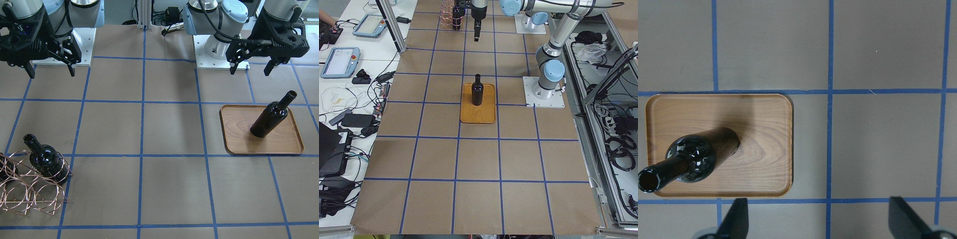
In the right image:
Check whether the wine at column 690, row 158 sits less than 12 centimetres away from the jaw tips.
No.
